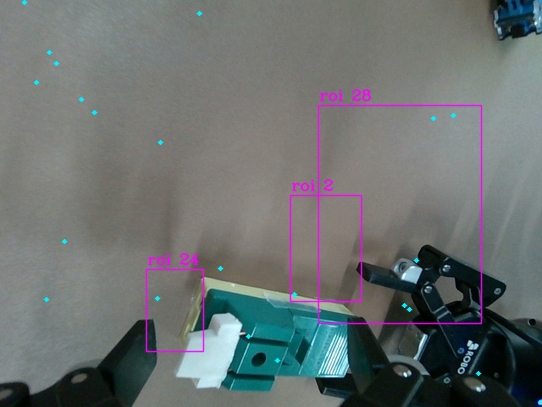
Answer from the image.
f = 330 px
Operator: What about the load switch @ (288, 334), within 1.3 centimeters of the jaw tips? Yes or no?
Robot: No.
